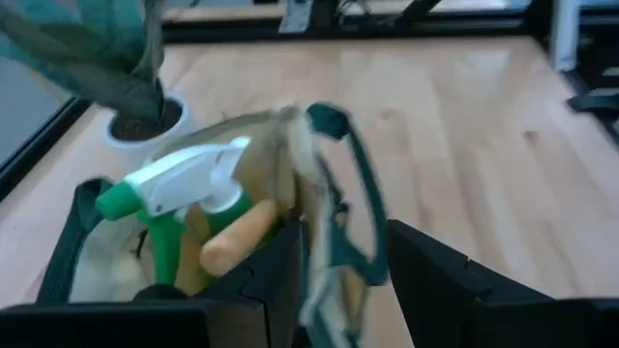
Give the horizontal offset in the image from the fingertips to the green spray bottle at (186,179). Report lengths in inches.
I'd say 2.7 inches left.

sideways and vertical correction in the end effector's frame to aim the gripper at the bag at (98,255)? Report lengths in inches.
You'd move 4.8 inches left and 1.5 inches down.

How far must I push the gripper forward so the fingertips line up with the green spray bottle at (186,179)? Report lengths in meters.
Still 0.040 meters.

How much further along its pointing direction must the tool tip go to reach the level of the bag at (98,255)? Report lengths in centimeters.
4.1 centimeters or so.

